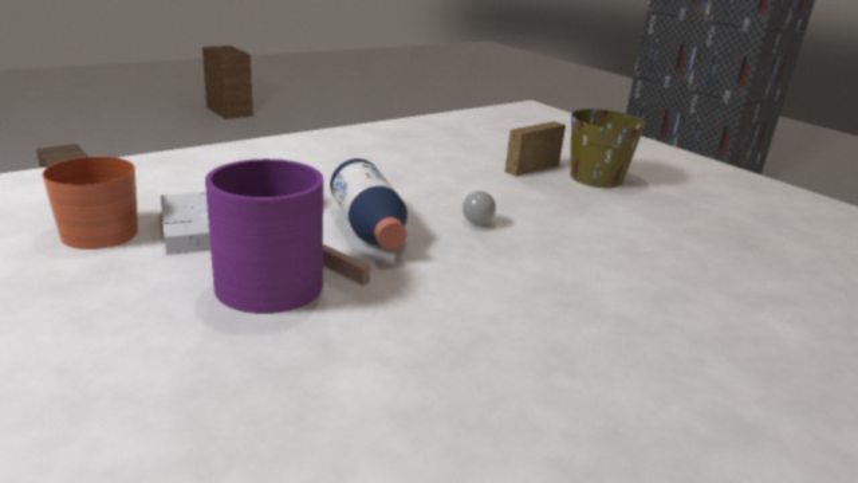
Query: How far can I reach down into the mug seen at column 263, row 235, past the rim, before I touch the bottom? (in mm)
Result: About 105 mm.
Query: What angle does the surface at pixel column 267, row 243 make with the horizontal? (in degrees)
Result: About 90 degrees.
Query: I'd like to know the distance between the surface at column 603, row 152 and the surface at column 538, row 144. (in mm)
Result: About 96 mm.
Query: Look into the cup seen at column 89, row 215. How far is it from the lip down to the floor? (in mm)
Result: About 64 mm.
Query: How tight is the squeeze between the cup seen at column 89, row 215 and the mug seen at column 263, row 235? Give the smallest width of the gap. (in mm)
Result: About 100 mm.
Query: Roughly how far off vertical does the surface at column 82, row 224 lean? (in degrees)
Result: About 5 degrees.
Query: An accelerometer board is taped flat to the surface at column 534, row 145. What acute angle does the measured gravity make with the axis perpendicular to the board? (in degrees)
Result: About 90 degrees.
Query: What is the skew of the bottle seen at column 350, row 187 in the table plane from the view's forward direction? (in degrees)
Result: About 22 degrees.
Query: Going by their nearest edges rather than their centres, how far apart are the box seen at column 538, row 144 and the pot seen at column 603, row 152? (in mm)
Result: About 18 mm.
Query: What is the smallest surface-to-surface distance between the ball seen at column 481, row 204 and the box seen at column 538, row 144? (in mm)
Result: About 162 mm.
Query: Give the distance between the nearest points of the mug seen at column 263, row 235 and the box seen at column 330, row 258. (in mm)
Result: About 14 mm.
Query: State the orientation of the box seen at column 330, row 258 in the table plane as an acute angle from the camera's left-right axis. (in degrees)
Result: About 39 degrees.
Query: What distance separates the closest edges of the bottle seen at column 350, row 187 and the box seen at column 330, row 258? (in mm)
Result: About 31 mm.
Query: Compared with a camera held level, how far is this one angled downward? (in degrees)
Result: About 26 degrees.
